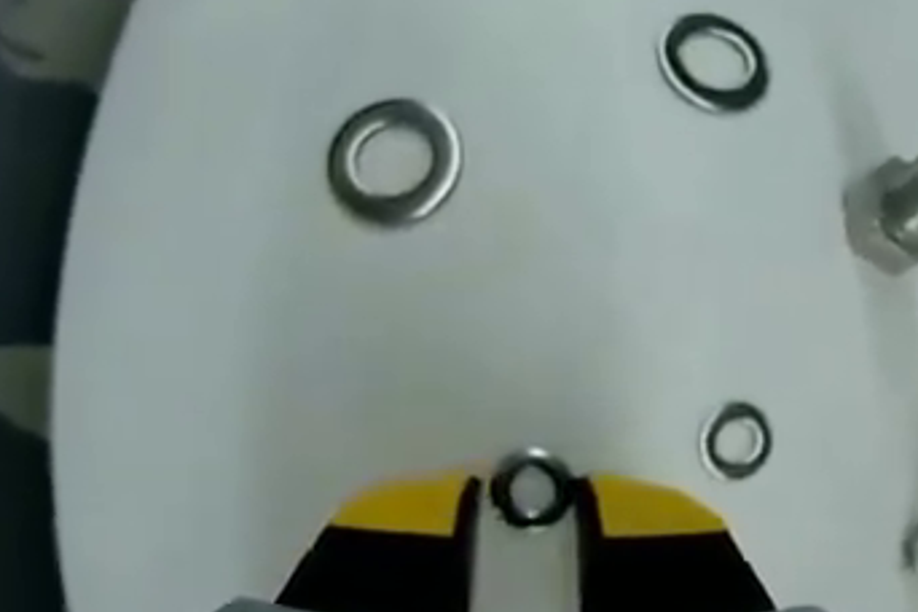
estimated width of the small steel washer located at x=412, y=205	3.6 centimetres
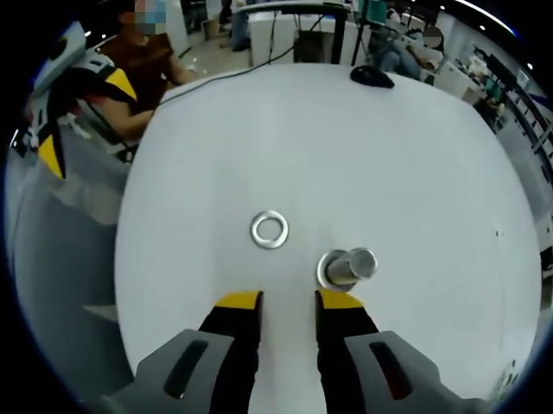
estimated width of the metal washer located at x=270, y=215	3.5 centimetres
